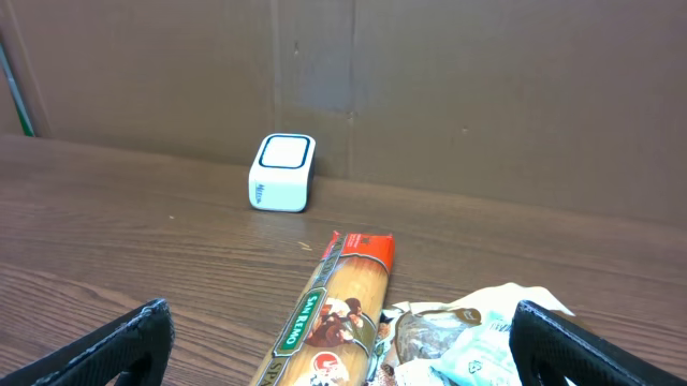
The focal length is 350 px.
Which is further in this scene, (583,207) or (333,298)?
(583,207)

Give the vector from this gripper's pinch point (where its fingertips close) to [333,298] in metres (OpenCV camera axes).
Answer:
(-0.006, 0.061, 0.216)

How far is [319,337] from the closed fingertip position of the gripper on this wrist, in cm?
19.3

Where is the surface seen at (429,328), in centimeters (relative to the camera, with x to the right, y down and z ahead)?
(7.9, 12.1, 30.7)

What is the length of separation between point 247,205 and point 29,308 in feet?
0.93

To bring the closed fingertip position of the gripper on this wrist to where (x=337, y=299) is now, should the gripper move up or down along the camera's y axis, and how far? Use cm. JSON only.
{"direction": "down", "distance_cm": 6.2}

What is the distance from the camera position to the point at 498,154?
0.58m

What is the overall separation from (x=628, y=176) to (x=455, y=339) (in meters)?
0.45

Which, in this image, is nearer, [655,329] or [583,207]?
[655,329]

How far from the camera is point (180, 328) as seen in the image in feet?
1.06

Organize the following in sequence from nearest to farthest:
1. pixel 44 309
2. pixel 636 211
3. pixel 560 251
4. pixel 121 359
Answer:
pixel 121 359, pixel 44 309, pixel 560 251, pixel 636 211

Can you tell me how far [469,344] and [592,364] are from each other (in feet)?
0.75

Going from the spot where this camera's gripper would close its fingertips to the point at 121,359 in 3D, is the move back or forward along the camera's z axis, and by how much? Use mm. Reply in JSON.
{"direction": "back", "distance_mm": 21}

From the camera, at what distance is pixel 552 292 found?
0.39m

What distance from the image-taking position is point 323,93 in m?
0.62

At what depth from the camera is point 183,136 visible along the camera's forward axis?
74.3cm

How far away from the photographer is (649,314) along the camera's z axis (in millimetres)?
362

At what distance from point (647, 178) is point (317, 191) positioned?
520 mm

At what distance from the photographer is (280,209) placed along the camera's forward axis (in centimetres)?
53.8

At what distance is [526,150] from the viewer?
1.844 ft

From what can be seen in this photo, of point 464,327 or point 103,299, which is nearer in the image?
point 464,327

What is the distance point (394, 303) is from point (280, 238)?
182 millimetres

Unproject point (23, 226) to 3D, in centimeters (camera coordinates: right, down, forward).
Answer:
(-43.7, 4.9, 47.5)

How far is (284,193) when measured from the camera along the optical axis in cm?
52.7

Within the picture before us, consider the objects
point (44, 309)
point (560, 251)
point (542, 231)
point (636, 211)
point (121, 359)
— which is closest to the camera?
point (121, 359)

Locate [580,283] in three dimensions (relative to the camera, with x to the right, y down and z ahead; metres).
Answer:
(0.281, 0.108, 0.405)

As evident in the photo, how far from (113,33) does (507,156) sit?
31.01 inches
